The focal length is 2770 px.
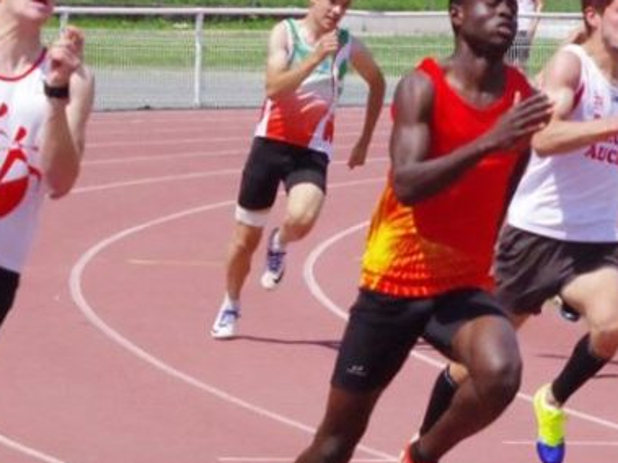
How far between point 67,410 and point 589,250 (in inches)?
109

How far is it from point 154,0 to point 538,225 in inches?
1456

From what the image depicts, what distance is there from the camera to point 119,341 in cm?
1443

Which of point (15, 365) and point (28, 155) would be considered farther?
point (15, 365)

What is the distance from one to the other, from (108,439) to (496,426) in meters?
1.84

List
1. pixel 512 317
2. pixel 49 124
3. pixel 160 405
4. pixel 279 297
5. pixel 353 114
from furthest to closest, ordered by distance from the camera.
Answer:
pixel 353 114, pixel 279 297, pixel 160 405, pixel 512 317, pixel 49 124

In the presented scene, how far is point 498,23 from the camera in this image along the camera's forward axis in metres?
8.18

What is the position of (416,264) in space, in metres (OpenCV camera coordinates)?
(0.32, 0.10, 8.32)

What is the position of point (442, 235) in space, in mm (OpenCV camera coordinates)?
(401, 12, 8339)

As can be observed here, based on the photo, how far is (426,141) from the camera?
8116 millimetres

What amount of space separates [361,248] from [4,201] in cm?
1171

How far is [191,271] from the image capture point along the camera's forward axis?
701 inches

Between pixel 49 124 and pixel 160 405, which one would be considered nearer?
pixel 49 124

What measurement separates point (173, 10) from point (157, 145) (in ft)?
19.9

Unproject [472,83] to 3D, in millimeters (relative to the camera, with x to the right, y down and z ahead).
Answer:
(486, -440, 8299)

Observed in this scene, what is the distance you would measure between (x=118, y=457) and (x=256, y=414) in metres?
1.40

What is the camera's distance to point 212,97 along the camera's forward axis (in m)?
32.2

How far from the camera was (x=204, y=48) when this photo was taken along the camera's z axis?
105ft

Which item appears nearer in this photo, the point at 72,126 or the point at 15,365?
the point at 72,126

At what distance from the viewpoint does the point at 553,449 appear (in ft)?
35.4

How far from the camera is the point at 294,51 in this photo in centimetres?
1394

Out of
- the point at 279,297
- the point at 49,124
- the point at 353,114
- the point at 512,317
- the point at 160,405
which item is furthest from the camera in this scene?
the point at 353,114

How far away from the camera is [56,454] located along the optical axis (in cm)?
1103
